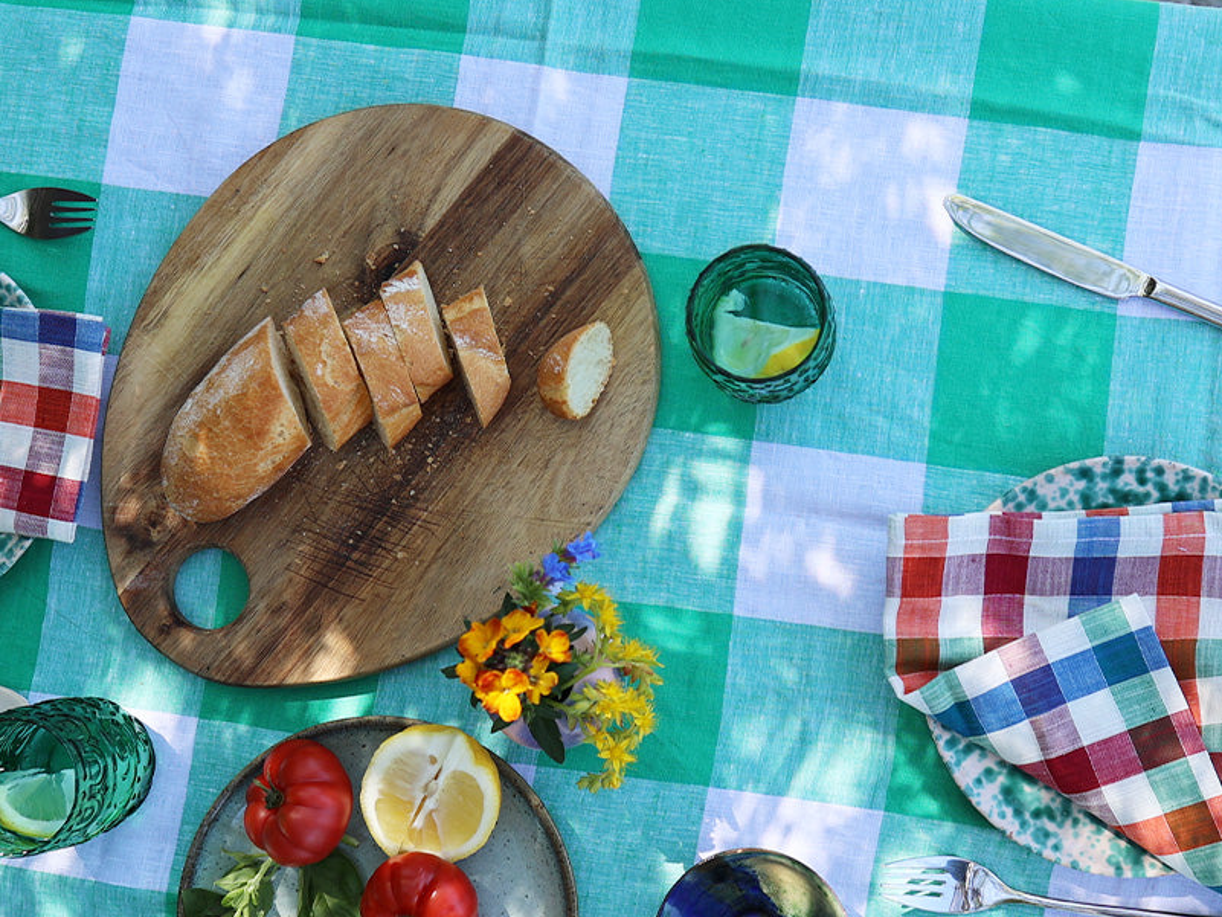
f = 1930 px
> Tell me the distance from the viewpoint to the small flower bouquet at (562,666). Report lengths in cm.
89.4 centimeters
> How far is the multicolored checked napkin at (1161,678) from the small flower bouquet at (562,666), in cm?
28.6 centimeters
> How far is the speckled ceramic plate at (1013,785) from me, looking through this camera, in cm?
95.6 centimeters
